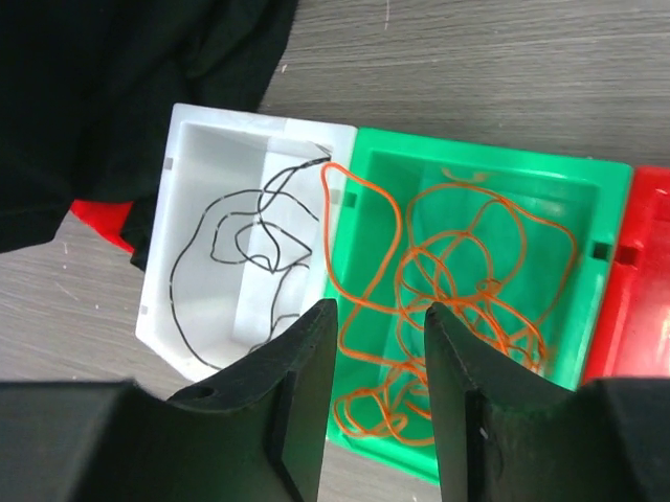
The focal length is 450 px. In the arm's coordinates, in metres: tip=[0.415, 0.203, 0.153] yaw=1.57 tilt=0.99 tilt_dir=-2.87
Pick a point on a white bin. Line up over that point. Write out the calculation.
White bin: pixel (230, 287)
Where the gripper would land: (463, 299)
Offset right in the picture ≈ -0.168 m
Offset up in the picture ≈ 0.007 m
Picture right, in the arm's axes = (cos(yaw), sin(yaw)) = (cos(1.57), sin(1.57)) = (0.001, 1.000)
Picture up, in the arm's axes = (-sin(yaw), cos(yaw)) = (-1.000, 0.001)
Move = offset right * picture right + offset up * picture up = -0.168 * (0.001, 1.000) + 0.007 * (-1.000, 0.001) = (-0.007, -0.168) m
New position = tip + move = (0.415, 0.203) + (-0.007, -0.168) = (0.408, 0.035) m
Distance to move = sqrt((-0.007)^2 + (-0.168)^2) = 0.168 m
Lined up already (within 0.02 m)? 0.168 >= 0.02, so no
